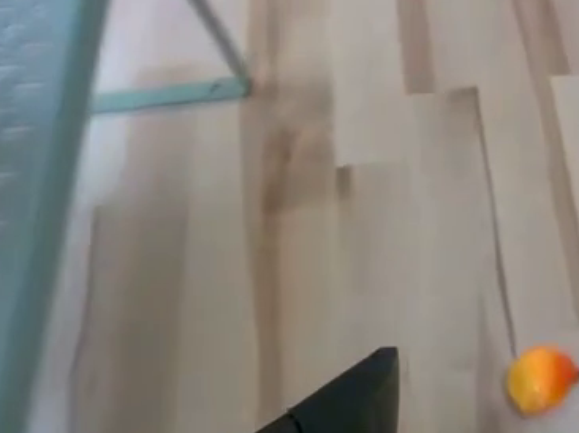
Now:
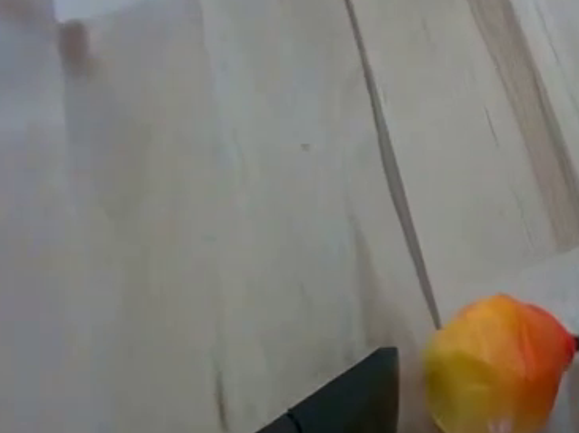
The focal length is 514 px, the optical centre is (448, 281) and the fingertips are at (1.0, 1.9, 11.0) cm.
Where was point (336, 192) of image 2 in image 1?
[472, 281]
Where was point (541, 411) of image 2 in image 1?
[558, 399]
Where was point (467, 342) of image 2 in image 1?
[527, 366]
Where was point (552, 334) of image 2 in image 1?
[569, 367]
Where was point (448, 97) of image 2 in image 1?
[534, 239]
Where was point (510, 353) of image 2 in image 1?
[546, 373]
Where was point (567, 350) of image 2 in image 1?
[574, 375]
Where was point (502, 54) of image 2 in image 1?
[563, 220]
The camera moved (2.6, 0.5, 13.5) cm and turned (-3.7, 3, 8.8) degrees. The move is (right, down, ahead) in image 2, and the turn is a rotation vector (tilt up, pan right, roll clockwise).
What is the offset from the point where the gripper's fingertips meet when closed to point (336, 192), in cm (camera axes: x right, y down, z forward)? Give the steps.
In image 1: (472, 281)
Lens distortion: small
Without the rotation = (472, 281) rotated by (3.7, -3, -8.8) degrees = (442, 246)
Parallax in x = 442 − 336 = 106 px
Pixels from centre = 442 − 448 = -6 px
Depth = (focal length × move right − pixels from centre × move ahead) ÷ parallax = (514 × 2.6 − (-6) × 13.5) ÷ 106 = (1336.4 − (-81)) ÷ 106 = 1417.4 ÷ 106 = 13.4 cm
Right of the camera = (x − centre x) × depth ÷ focal length = (336 − 448) × 13.4 ÷ 514 = -2.9 cm
Down from the camera = (y − centre y) × depth ÷ focal length = (192 − 281) × 13.4 ÷ 514 = -2.3 cm
From the fingertips = (right, down, depth) − fingertips = (-2.9, -2.3, 13.4) − (1.0, 1.9, 11.0) = (-3.9, -4.2, 2.4) cm
Between the fingers? no
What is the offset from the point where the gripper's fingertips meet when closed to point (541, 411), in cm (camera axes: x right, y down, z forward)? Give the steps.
In image 1: (558, 399)
Lens distortion: small
Without the rotation = (558, 399) rotated by (3.7, -3, -8.8) degrees = (543, 348)
Parallax in y = 348 − 411 = -63 px
Pixels from centre = 348 − 281 = 67 px
Depth = (focal length × move down − pixels from centre × move ahead) ÷ parallax = (514 × 0.5 − 67 × 13.5) ÷ (-63) = (257 − 904.5) ÷ (-63) = -647.5 ÷ (-63) = 10.3 cm
Right of the camera = (x − centre x) × depth ÷ focal length = (541 − 448) × 10.3 ÷ 514 = 1.9 cm
Down from the camera = (y − centre y) × depth ÷ focal length = (411 − 281) × 10.3 ÷ 514 = 2.6 cm
From the fingertips = (right, down, depth) − fingertips = (1.9, 2.6, 10.3) − (1.0, 1.9, 11.0) = (0.9, 0.7, -0.7) cm
Between the fingers? yes
